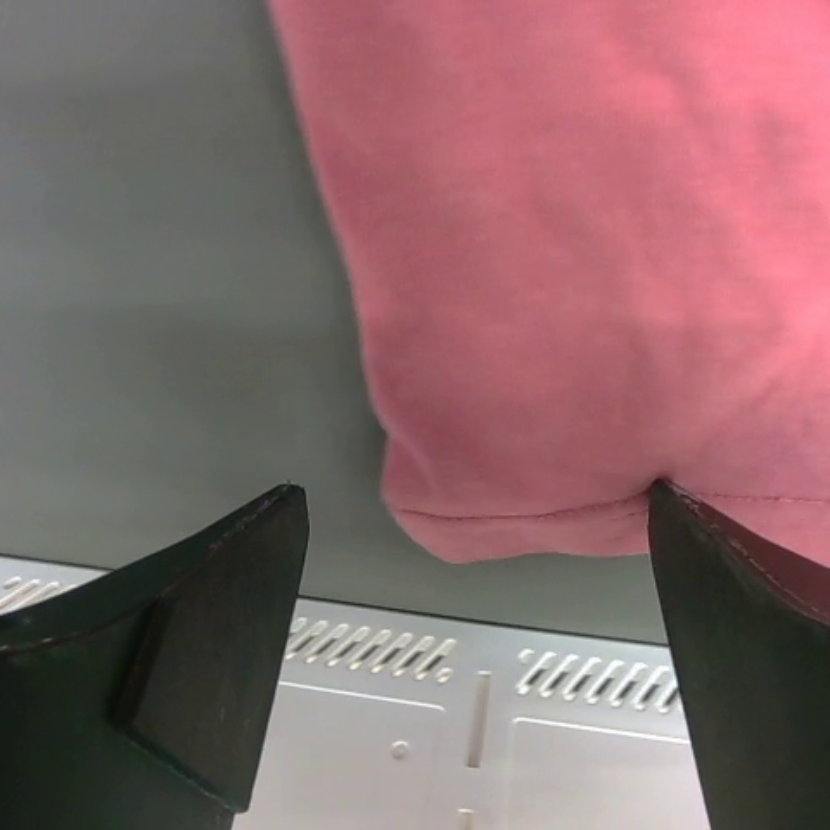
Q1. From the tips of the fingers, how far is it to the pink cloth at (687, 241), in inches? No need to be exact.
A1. 3 inches

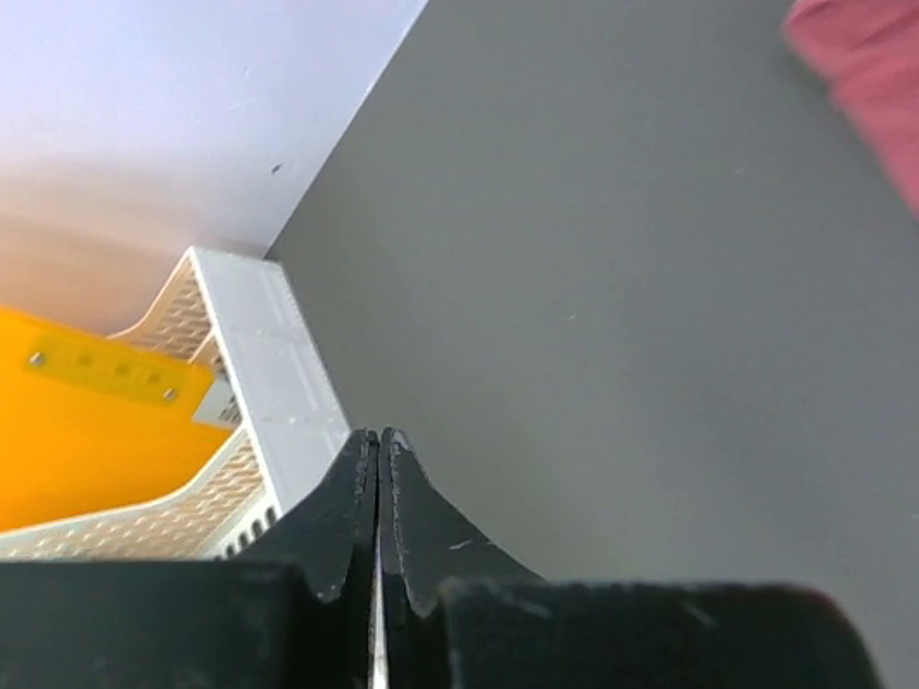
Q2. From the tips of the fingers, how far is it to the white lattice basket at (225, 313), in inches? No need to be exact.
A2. 15 inches

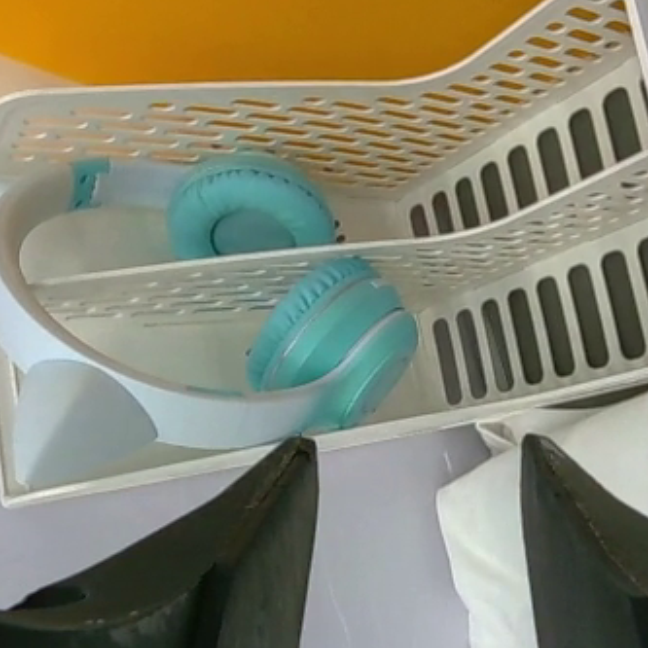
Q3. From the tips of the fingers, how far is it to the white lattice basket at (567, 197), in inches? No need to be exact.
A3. 8 inches

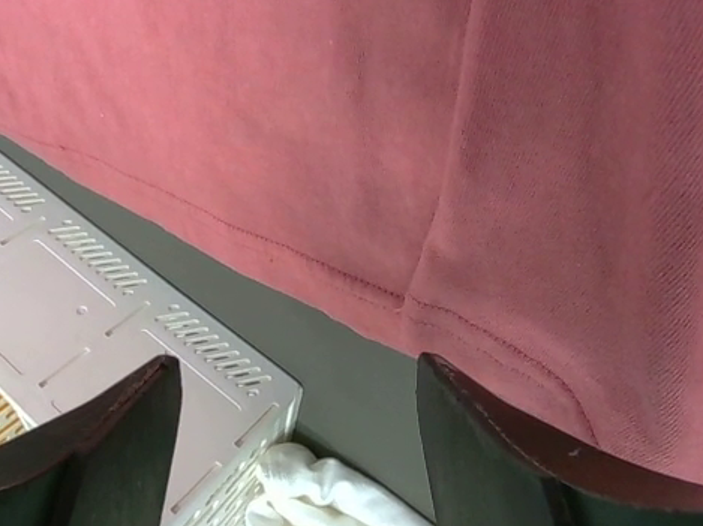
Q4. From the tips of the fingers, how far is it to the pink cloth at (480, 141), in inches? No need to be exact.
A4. 3 inches

